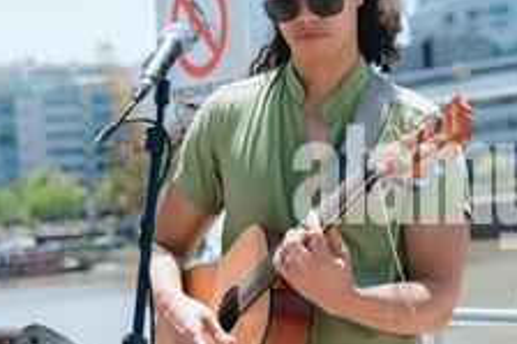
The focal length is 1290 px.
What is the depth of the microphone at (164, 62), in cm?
205.9
